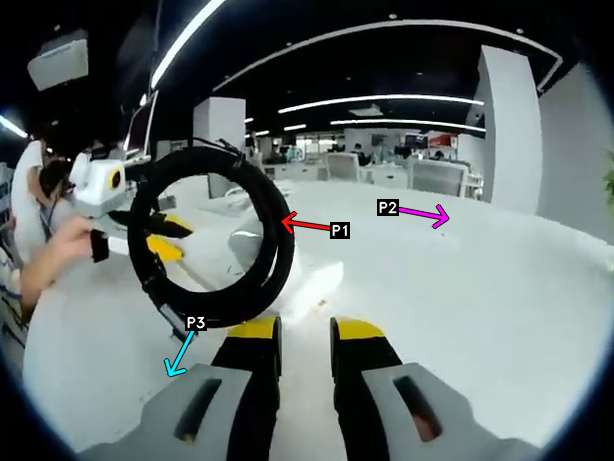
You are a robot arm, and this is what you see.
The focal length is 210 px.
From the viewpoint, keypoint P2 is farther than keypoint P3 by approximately 31.7 cm.
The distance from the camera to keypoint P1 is 10.9 cm.
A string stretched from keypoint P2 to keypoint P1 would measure 45.5 cm.
